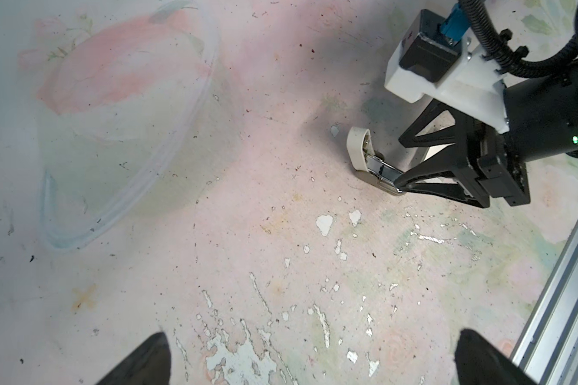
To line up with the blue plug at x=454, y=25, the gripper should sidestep right.
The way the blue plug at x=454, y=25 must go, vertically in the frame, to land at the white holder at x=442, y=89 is down.
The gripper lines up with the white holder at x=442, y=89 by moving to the right.
